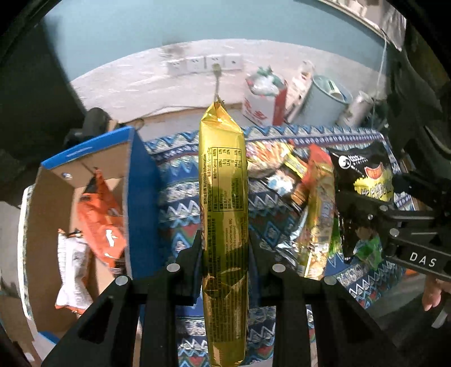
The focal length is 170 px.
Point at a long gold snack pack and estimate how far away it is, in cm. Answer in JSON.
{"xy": [224, 198], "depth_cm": 10.0}
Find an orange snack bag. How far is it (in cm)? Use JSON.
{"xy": [99, 214], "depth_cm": 19.4}
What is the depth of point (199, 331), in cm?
17.6
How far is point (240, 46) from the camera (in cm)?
57.0
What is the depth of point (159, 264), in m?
0.22
